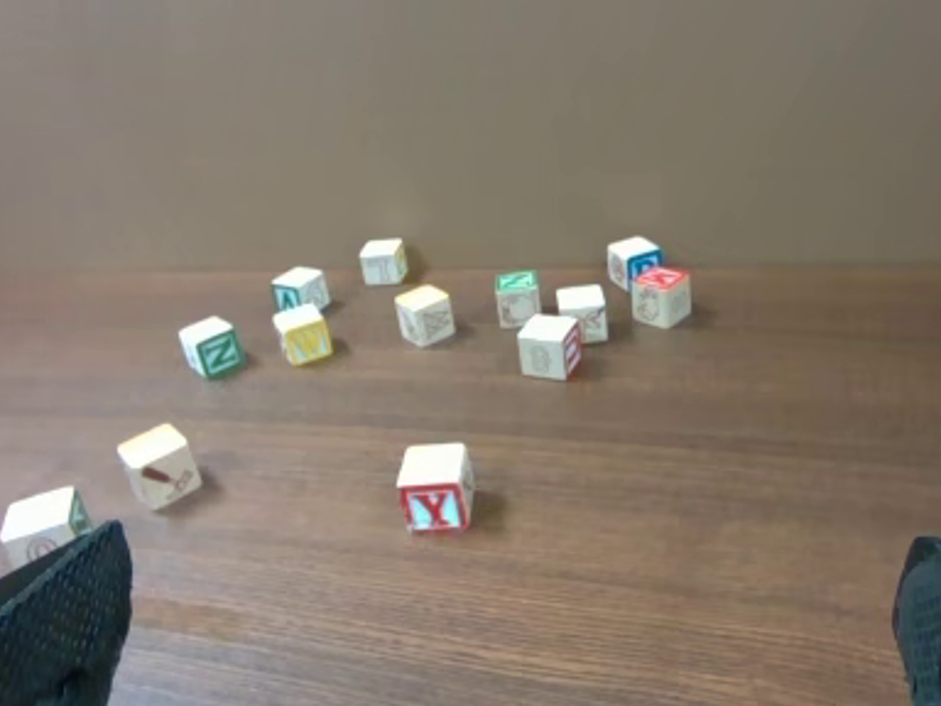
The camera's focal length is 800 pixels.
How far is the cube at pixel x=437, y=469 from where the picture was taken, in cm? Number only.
38.1
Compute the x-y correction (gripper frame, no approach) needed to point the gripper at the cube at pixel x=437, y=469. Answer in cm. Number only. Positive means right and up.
(-3.9, -16.9)
